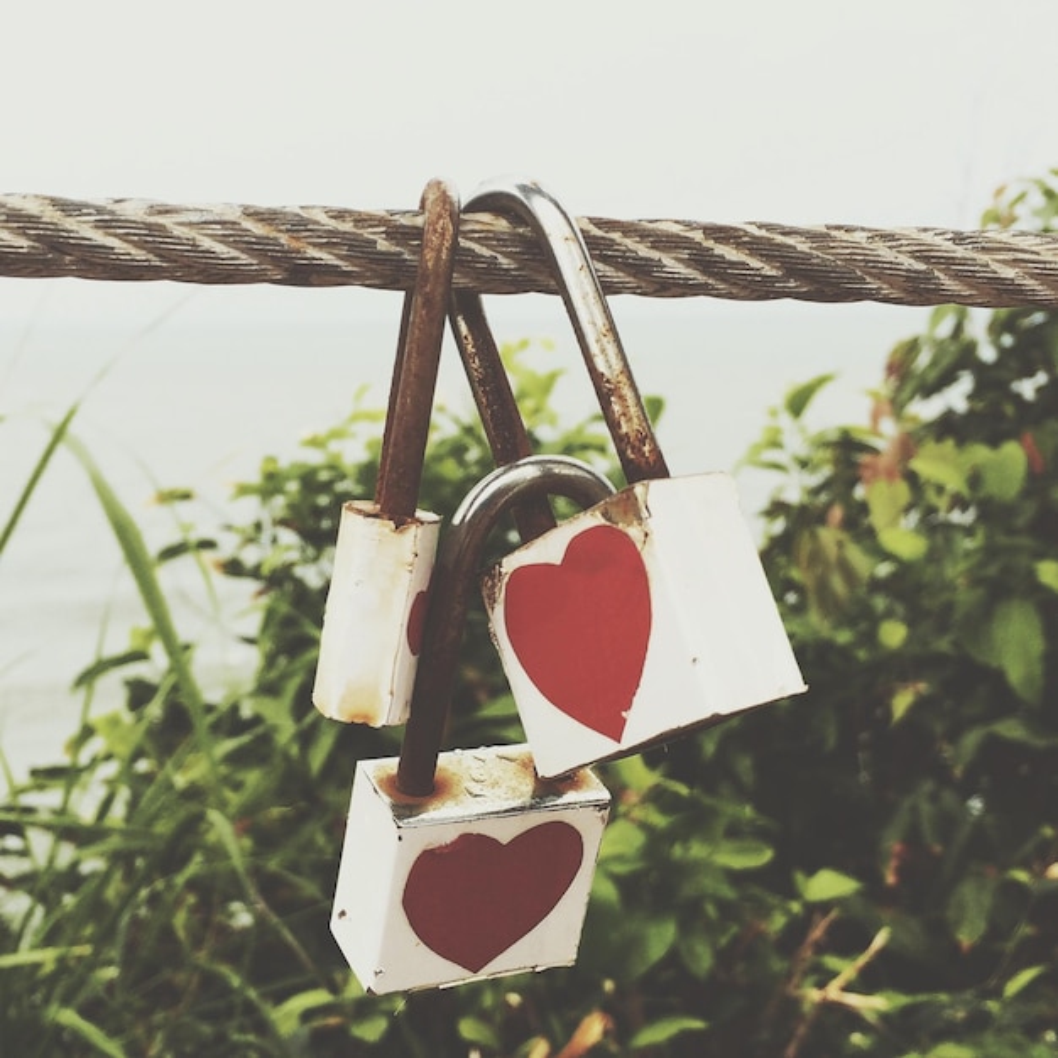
Say the depth of the blade of grass seen at 151,602. Use centimetres. Leave out the unit.
37.6
Please give distance of the red heart seen at 583,627 from the padlock seen at 627,572. Use centimetres. Leave out the unit.
1.1
What's the camera depth reading for the silver metal loop seen at 458,595 in centimetres? Leave out the unit.
25.0
How far back from the lens is the padlock shackle seen at 419,355 in centimetres? Leave out the unit.
25.1
Please compute the straight-line distance between the silver metal loop seen at 458,595 and the padlock shackle seen at 419,355. Use centimetres. Leave out the unit.
3.5
How far is the spot at pixel 406,670 located from the blade of grass seen at 151,602 in centimetres? Leave out the unit.
14.0
Using depth, how far is the spot at pixel 570,749 from the spot at pixel 698,521 in centimetres? Leave out the unit.
3.7
